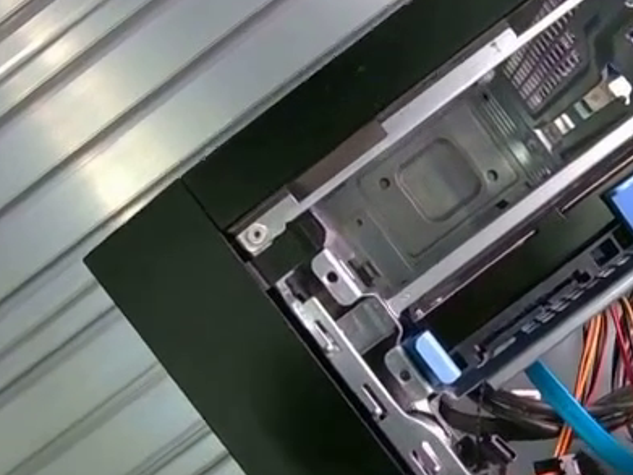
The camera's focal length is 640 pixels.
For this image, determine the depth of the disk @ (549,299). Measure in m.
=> 0.187
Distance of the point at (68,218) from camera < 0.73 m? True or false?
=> true
